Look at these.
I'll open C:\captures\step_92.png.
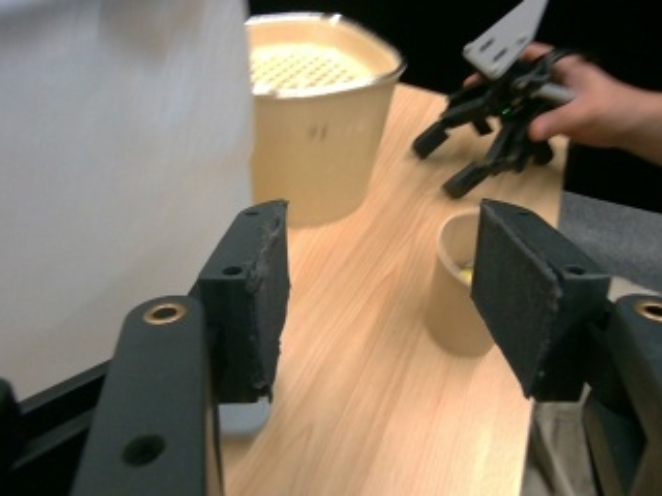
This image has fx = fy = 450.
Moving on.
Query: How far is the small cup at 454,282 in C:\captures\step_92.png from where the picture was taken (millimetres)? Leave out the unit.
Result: 263
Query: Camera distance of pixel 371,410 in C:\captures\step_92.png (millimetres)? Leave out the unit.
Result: 279
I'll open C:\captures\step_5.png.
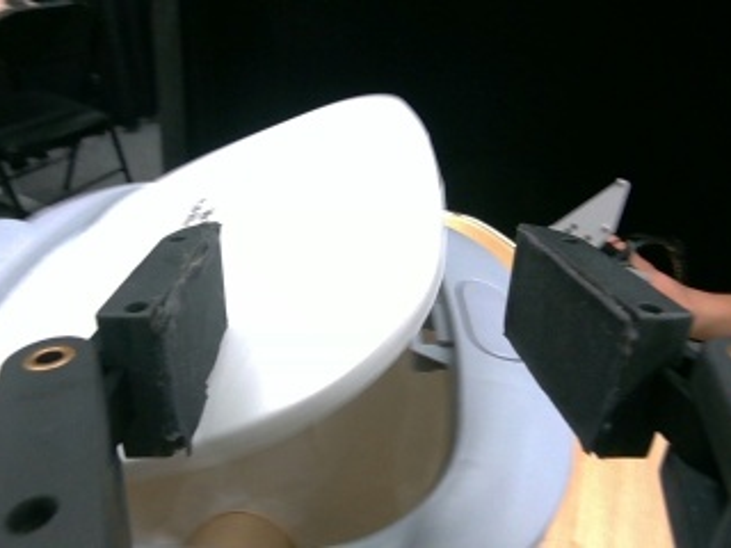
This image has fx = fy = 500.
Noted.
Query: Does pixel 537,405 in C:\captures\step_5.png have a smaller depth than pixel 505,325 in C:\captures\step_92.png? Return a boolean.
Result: false
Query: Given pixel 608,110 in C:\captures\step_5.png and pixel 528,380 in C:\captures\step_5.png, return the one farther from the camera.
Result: pixel 608,110 in C:\captures\step_5.png
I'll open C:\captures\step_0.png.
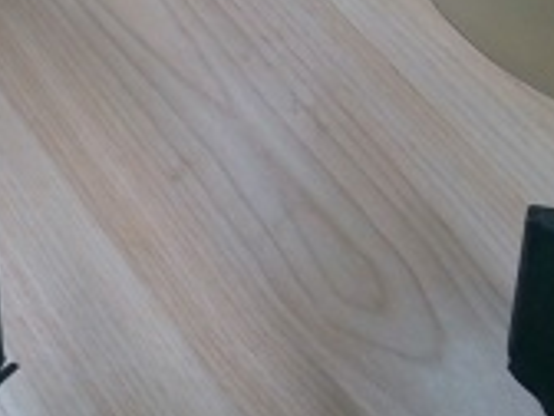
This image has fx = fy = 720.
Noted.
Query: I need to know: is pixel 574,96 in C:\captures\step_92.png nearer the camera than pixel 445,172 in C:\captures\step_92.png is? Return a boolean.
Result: true
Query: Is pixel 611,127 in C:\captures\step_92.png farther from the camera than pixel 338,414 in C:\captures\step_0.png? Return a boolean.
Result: true
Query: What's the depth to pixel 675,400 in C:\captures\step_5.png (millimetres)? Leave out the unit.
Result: 75
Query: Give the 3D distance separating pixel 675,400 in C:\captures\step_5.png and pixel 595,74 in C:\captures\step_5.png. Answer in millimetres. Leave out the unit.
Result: 756
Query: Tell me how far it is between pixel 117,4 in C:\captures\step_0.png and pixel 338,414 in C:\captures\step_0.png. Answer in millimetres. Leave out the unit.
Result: 106
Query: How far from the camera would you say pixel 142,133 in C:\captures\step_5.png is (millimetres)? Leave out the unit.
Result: 2118
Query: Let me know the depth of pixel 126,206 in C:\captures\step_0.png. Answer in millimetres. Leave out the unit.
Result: 146
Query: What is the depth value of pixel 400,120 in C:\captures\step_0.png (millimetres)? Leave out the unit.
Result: 162
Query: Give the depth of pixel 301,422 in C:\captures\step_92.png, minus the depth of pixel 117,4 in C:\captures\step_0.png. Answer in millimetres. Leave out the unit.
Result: 102
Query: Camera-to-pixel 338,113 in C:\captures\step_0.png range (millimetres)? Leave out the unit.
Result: 161
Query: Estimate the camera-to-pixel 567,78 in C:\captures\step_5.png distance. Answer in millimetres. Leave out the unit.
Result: 735
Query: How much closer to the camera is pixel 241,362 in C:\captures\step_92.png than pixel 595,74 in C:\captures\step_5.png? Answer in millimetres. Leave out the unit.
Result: 630
